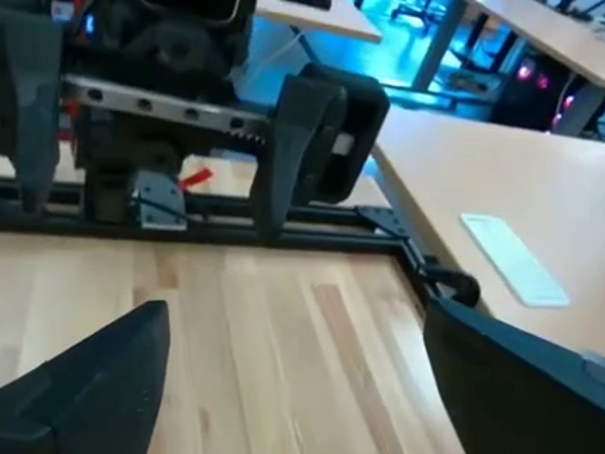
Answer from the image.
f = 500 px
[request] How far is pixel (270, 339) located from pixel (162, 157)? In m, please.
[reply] 0.307 m
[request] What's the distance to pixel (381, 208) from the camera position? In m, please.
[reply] 0.747 m
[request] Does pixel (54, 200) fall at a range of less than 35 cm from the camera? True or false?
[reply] false
